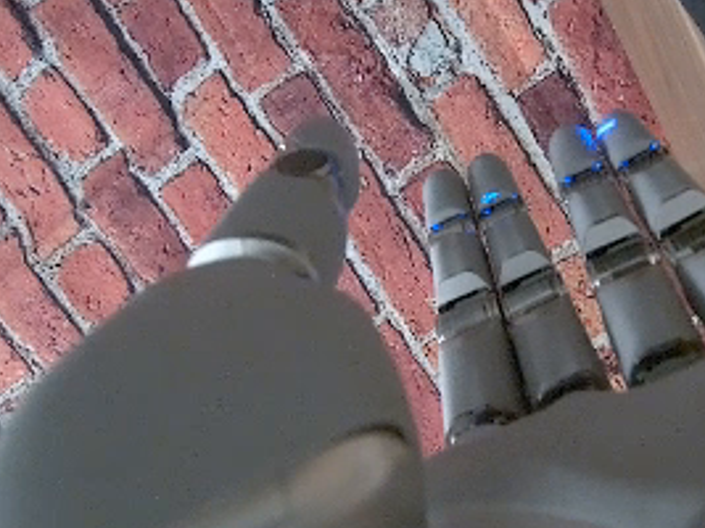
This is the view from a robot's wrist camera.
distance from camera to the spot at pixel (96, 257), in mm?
approximately 687 mm
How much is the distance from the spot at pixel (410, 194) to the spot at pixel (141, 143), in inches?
approximately 10.8 in
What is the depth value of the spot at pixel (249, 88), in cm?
approximately 62.0 cm
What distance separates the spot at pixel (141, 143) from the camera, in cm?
approximately 65.8 cm
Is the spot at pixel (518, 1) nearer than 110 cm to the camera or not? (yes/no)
yes
